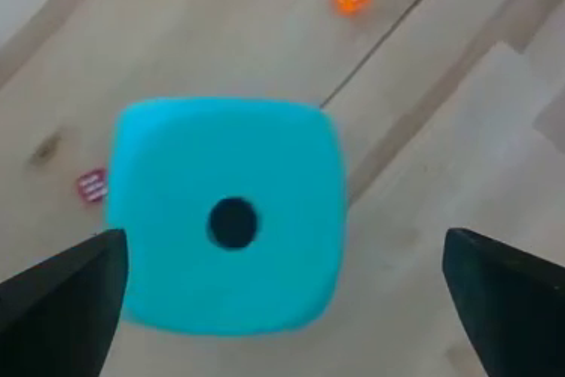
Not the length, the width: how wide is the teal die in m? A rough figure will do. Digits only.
0.08
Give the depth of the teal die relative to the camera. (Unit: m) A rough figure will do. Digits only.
0.16
